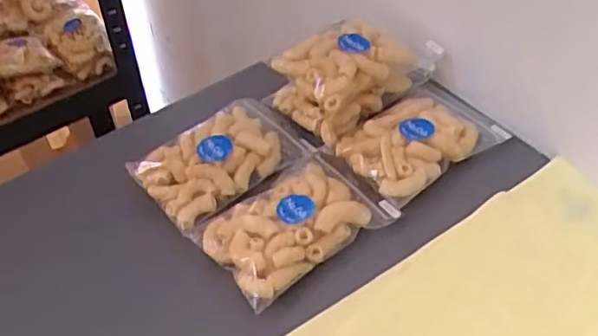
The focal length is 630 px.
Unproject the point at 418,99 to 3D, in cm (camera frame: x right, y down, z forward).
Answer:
(11.2, -6.5, 59.0)

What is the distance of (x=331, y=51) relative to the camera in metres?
0.57

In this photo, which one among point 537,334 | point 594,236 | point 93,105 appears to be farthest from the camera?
point 93,105

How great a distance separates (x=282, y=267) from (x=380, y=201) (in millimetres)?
101

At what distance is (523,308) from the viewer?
0.45 m

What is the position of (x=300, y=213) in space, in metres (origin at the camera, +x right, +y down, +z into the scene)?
(0.001, 0.035, 0.482)

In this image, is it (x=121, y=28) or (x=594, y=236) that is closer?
(x=594, y=236)

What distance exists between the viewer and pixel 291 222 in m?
0.48

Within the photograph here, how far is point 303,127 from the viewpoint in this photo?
0.58m

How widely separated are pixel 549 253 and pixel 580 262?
0.02 metres

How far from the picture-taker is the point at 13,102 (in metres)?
0.96

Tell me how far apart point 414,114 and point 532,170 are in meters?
0.11

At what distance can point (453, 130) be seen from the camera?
0.55m

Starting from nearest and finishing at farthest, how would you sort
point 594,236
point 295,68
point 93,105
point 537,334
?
point 537,334
point 594,236
point 295,68
point 93,105

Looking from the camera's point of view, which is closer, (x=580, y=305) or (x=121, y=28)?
(x=580, y=305)

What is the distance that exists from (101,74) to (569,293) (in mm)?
792

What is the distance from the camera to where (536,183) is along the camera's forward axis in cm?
53.1

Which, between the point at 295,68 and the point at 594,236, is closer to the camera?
the point at 594,236

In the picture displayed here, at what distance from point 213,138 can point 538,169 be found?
0.920 feet

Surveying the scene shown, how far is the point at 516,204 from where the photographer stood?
516 millimetres

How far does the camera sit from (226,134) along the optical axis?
0.55 meters

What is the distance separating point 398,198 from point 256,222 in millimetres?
116

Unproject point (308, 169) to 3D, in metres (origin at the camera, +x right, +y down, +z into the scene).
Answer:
(0.008, 0.001, 0.526)
